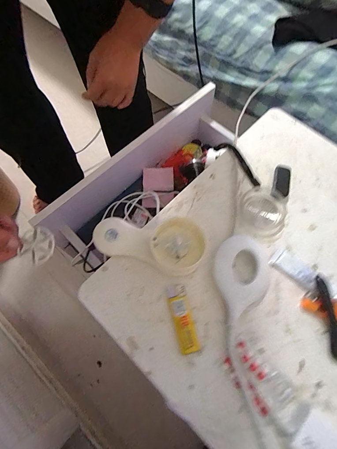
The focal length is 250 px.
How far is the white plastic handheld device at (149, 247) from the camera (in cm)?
33.7
